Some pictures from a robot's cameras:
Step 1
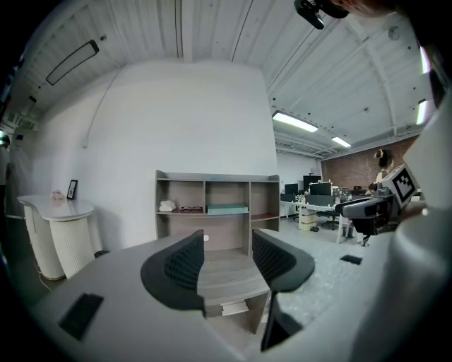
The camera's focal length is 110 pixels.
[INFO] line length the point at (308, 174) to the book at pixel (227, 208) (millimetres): 5013
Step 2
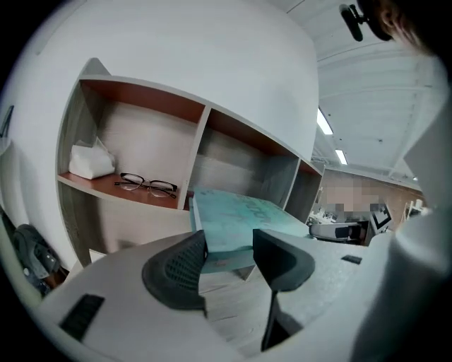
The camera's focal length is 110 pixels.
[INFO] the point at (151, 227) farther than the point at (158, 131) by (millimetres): 39
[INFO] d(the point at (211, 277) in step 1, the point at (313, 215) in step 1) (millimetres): 3213
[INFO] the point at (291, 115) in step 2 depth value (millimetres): 419
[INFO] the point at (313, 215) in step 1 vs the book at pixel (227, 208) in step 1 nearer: book at pixel (227, 208) in step 1
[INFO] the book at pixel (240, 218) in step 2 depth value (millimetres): 133
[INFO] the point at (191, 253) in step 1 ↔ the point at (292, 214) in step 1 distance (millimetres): 4557
